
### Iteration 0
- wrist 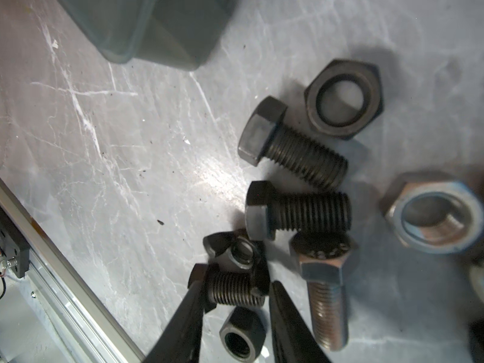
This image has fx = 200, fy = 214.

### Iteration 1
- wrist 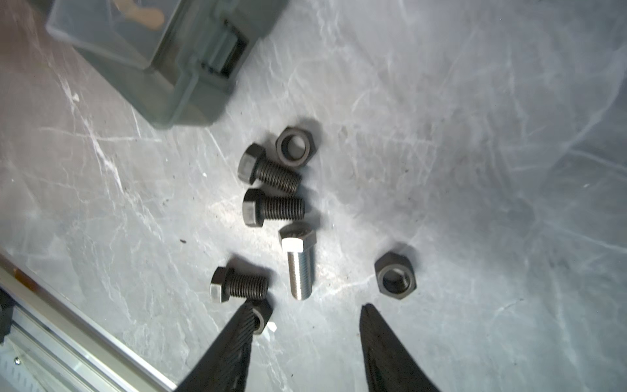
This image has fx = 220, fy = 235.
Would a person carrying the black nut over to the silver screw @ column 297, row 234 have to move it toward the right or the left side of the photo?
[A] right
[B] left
B
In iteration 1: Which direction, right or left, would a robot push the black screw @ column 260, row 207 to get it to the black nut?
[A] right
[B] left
A
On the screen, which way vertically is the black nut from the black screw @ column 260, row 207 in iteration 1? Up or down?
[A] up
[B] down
B
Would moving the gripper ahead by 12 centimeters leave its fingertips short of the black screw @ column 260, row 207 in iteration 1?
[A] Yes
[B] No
B
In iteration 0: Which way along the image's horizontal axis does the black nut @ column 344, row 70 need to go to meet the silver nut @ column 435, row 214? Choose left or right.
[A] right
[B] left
A
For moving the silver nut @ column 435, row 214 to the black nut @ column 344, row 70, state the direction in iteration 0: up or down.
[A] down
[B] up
B
